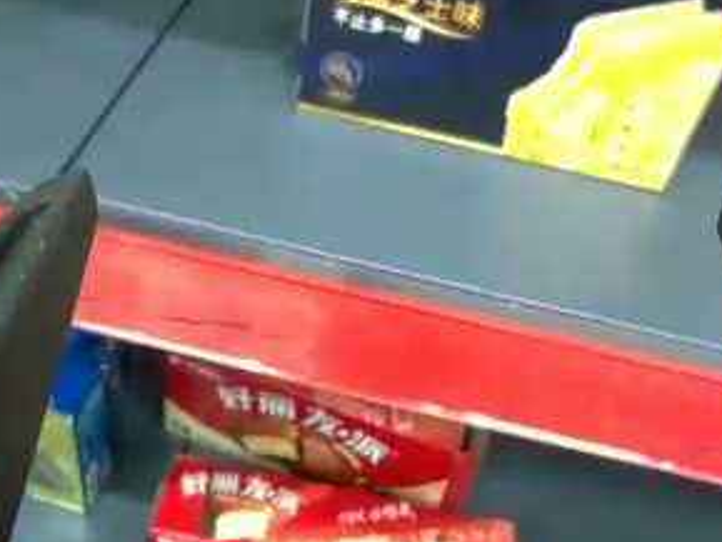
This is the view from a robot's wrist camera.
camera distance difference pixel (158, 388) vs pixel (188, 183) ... 0.37 m
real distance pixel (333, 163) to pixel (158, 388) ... 0.40 m
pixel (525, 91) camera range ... 0.31 m
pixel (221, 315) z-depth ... 0.29 m
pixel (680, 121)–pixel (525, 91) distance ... 0.06 m
